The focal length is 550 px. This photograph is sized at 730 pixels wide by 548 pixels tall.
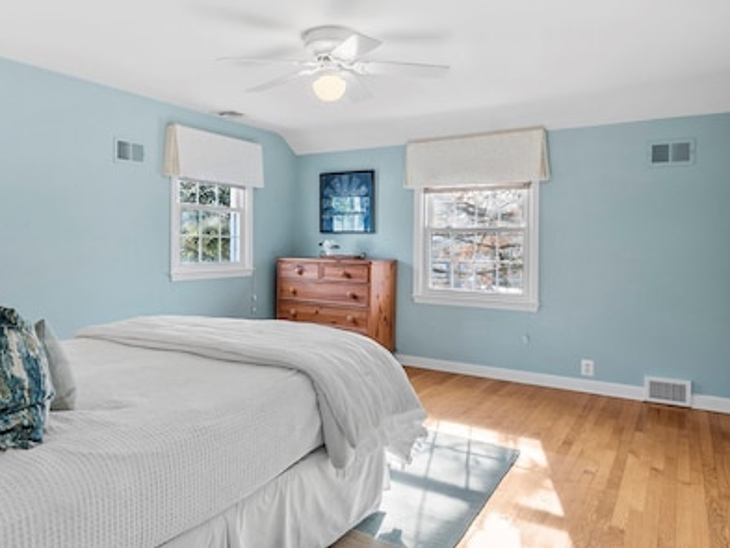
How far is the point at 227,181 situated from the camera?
493 centimetres

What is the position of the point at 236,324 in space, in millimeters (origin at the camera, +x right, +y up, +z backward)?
(-663, -254, -2783)

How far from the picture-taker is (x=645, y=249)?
452 cm

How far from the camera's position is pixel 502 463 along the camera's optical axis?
3206 millimetres

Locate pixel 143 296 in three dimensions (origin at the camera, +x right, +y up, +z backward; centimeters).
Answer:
(-176, -18, -424)

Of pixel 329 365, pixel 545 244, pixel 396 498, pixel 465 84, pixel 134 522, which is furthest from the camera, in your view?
pixel 545 244

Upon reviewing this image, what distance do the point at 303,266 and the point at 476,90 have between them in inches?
91.2

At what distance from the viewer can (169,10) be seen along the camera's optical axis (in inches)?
103

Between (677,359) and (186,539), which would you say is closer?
(186,539)

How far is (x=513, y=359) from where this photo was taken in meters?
5.03

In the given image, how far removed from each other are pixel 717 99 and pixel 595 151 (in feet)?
2.83

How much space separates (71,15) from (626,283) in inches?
170

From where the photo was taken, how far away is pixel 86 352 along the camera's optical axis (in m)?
2.33

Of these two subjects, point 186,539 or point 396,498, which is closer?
point 186,539

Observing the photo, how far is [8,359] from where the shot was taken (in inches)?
52.4

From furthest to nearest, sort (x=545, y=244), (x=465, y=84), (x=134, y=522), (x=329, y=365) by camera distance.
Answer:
1. (x=545, y=244)
2. (x=465, y=84)
3. (x=329, y=365)
4. (x=134, y=522)

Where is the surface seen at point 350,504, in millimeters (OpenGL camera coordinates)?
(-71, -949, -2340)

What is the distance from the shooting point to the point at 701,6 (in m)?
2.75

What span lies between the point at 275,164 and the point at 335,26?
9.63 ft

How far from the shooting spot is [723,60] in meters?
3.54

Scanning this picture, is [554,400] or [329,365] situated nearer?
[329,365]

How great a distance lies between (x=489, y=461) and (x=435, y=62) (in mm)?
2419

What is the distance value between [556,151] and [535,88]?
2.72 feet
